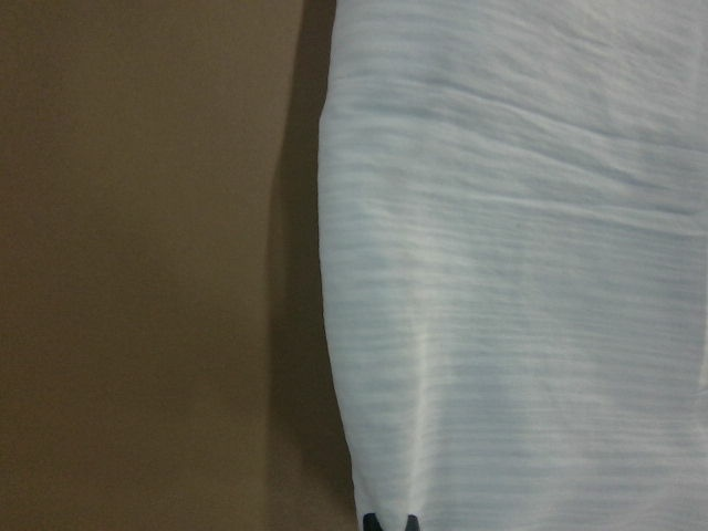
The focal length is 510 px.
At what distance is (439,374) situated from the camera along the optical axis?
7.03 inches

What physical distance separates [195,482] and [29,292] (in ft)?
0.259

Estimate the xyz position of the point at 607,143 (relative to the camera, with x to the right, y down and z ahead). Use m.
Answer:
(0.098, -0.049, 0.199)

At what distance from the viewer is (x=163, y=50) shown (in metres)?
0.165

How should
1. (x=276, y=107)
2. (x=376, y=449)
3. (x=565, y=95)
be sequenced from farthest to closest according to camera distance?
(x=565, y=95) → (x=276, y=107) → (x=376, y=449)

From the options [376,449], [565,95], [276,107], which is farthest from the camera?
[565,95]

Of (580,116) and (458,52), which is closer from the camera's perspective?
(458,52)

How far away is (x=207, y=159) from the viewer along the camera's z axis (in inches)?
6.63

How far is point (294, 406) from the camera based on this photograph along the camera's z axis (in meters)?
0.174

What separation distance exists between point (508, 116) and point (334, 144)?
0.222 feet

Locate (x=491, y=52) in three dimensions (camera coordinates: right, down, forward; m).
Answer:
(0.048, -0.076, 0.180)

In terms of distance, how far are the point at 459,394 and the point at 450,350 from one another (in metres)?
0.017

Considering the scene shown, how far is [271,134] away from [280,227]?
31mm

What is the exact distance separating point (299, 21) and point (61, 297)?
0.389 ft

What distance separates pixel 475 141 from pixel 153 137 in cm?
10.9

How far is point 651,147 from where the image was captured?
0.670 ft

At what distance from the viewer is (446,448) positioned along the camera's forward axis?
0.179m

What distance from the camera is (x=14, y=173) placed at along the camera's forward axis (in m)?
0.156

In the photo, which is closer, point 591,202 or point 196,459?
point 196,459

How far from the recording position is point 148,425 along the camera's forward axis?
16.4cm

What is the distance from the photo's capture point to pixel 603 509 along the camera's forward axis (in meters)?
0.196

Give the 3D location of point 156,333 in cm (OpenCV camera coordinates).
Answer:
(-6.3, 2.1, 16.5)
